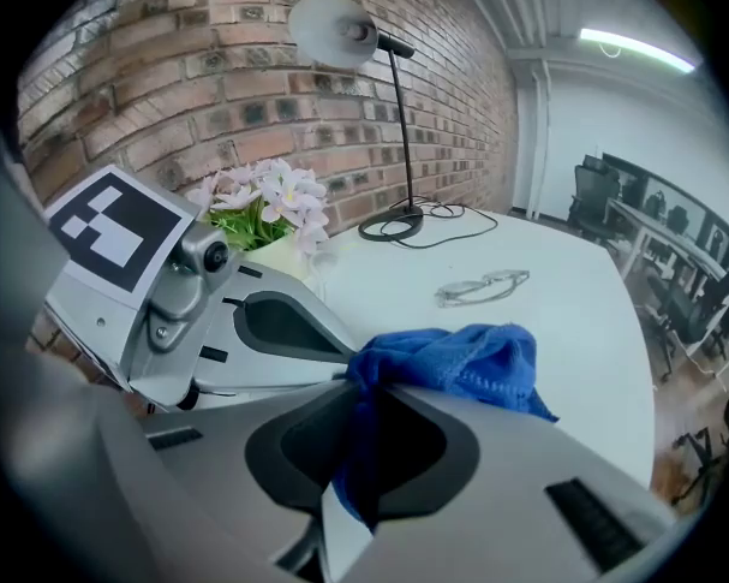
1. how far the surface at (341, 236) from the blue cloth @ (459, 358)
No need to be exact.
382 mm
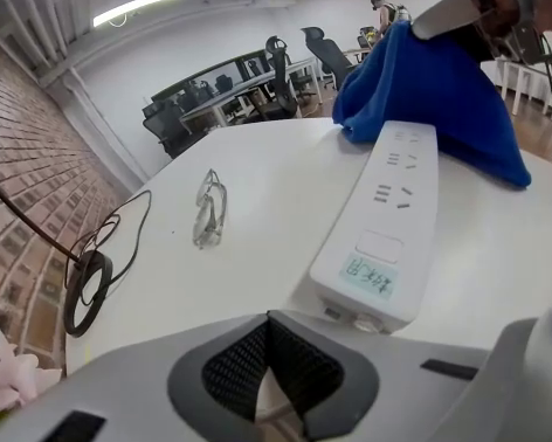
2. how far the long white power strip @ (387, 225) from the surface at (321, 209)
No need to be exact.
72 mm
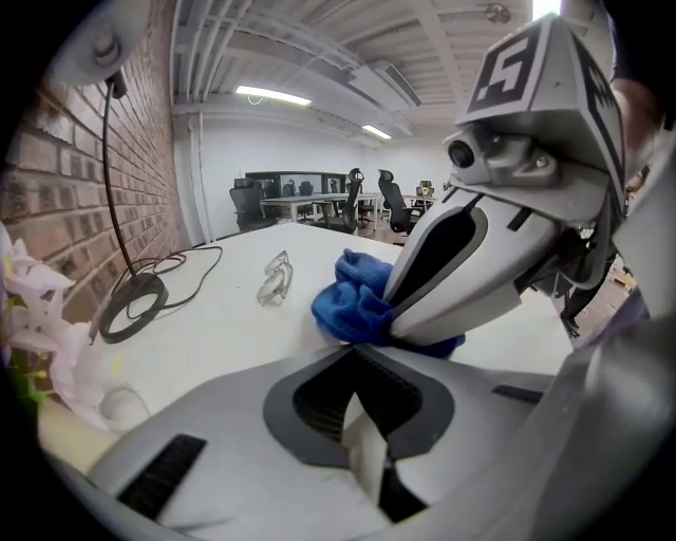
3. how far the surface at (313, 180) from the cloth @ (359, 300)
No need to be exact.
4593 mm
